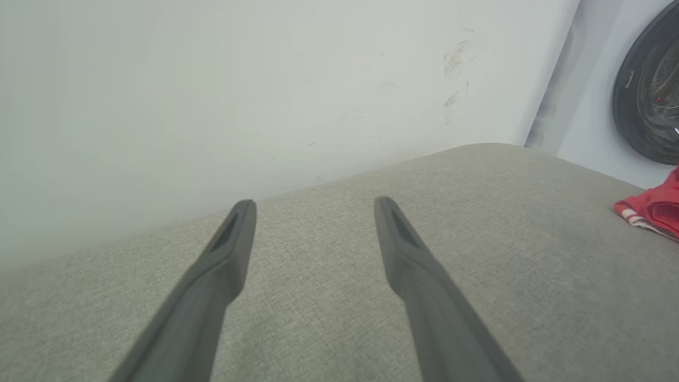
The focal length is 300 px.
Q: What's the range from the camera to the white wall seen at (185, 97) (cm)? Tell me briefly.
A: From the viewpoint of this photo, the white wall seen at (185, 97) is 36 cm away.
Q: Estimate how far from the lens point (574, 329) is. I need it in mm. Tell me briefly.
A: The estimated depth of point (574, 329) from the camera is 179 mm.
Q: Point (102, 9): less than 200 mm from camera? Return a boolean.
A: false
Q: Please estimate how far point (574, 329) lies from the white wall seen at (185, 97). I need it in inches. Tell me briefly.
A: The 3D distance between point (574, 329) and the white wall seen at (185, 97) comes to 17 in.
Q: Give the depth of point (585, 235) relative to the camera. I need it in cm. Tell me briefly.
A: The camera is separated from point (585, 235) by 27 cm.
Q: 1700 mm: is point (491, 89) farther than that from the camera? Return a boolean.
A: false
